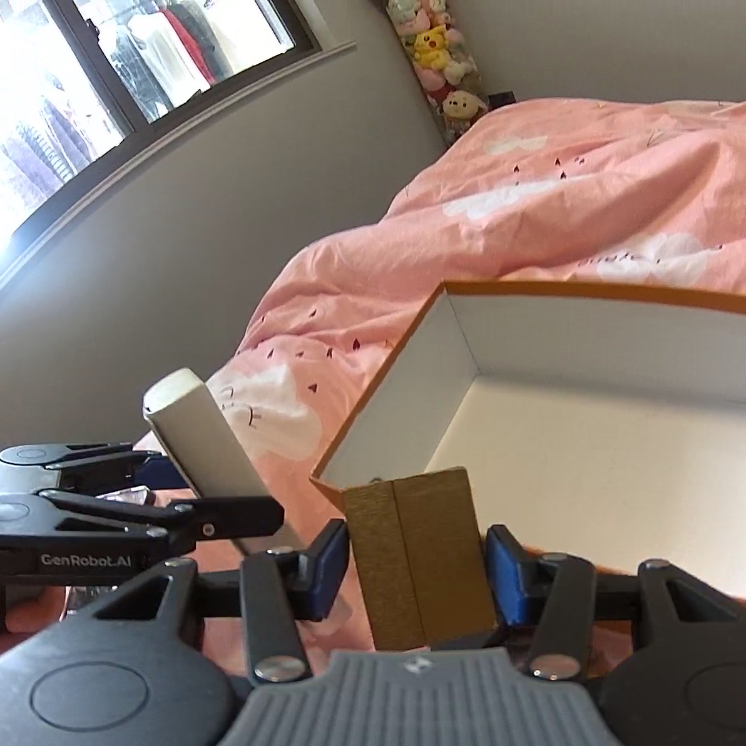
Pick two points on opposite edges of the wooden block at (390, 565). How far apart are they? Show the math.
True size ≈ 1.5 cm
Edges: (358, 573), (408, 562)
Size in pixels = sqrt((408 - 358)^2 + (573 - 562)^2) = 51 px
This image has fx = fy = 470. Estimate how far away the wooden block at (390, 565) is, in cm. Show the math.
Distance = focal length * true size / size in pixels = 470 * 1.5 / 51 = 13.8 cm
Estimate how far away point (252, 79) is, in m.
1.28
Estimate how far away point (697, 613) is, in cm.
7.0
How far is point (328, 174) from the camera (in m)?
1.55
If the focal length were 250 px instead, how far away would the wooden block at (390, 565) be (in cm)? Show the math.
Distance = focal length * true size / size in pixels = 250 * 1.5 / 51 = 7.4 cm
